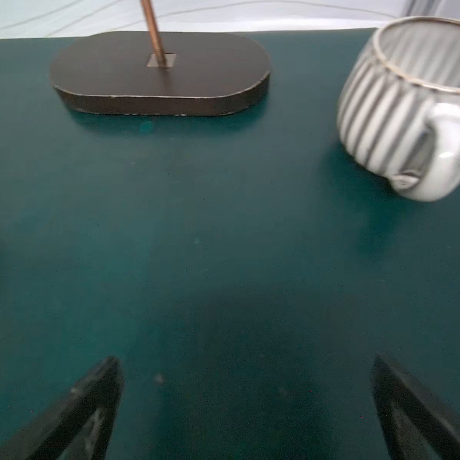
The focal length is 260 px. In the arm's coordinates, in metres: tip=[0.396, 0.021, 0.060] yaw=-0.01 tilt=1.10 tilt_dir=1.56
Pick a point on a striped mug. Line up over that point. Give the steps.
Striped mug: at (424, 108)
Spot straight below the gripper: (236, 391)
Error right in the picture: about 0.111 m
Error up in the picture: about 0.130 m
Picture right, in the arm's axes = (cos(yaw), sin(yaw)) = (cos(-0.01), sin(-0.01)) = (1.000, -0.010)
Picture up, in the arm's axes = (-sin(yaw), cos(yaw)) = (0.010, 1.000)
Move = error right * picture right + error up * picture up = 0.111 * (1.000, -0.010) + 0.130 * (0.010, 1.000) = (0.112, 0.129) m
Target = tip + move = (0.396, 0.021) + (0.112, 0.129) = (0.508, 0.150) m
Distance to move = sqrt(0.112^2 + 0.129^2) = 0.171 m
Lined up before the move (within 0.02 m)? 0.171 >= 0.02, so no
